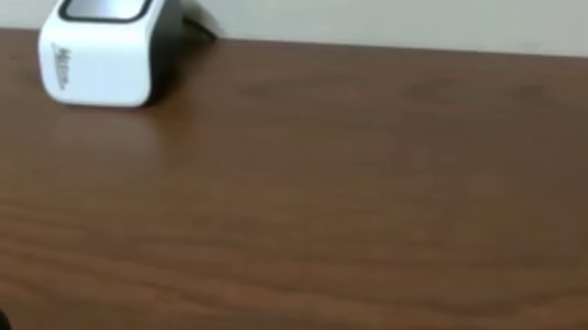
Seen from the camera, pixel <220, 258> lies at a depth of 0.361 m.
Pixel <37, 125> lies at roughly 0.493 m from the camera.
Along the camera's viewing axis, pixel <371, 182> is 0.412 m out.
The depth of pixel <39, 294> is 0.347 m.
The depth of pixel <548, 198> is 0.388 m.
